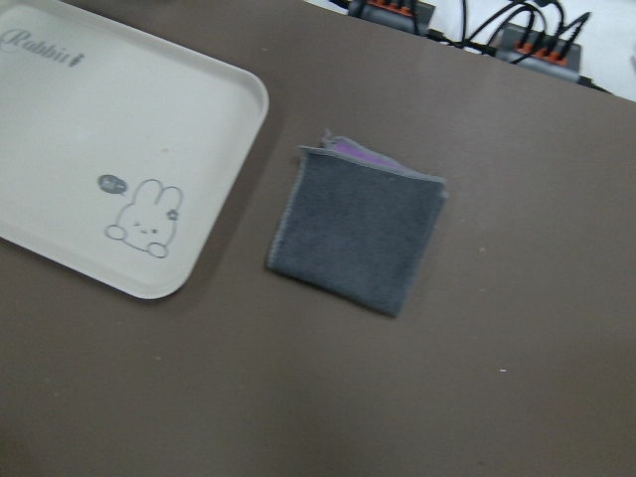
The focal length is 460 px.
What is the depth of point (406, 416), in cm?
37.3
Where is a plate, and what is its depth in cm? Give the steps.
Location: (129, 129)
Opposite edges: (57, 261), (142, 32)
Size in pixels = √((142 − 57)² + (261 − 32)²) = 244 px
True size ≈ 22.9 cm
Depth = focal length × true size ÷ size in pixels = 460 × 22.9 ÷ 244 = 43.2 cm
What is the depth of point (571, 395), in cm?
37.3
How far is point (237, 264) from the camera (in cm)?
39.9
